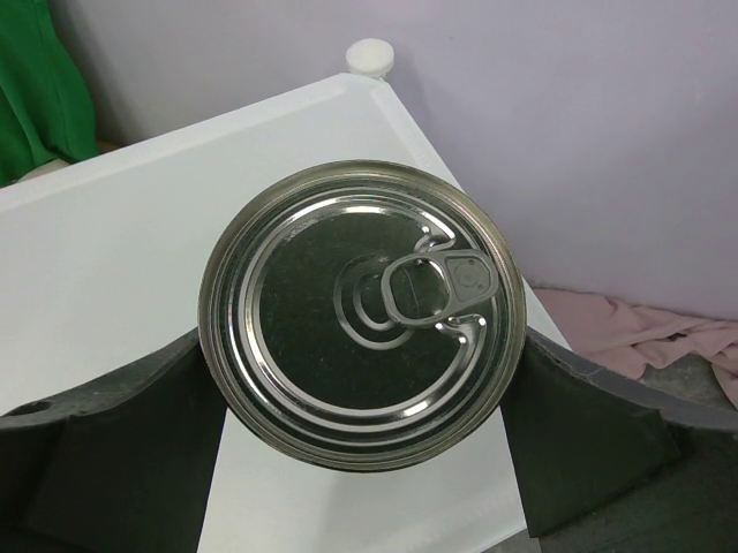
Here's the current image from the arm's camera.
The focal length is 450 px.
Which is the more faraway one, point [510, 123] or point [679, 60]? point [510, 123]
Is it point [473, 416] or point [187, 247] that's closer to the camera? point [473, 416]
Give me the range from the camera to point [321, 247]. 121mm
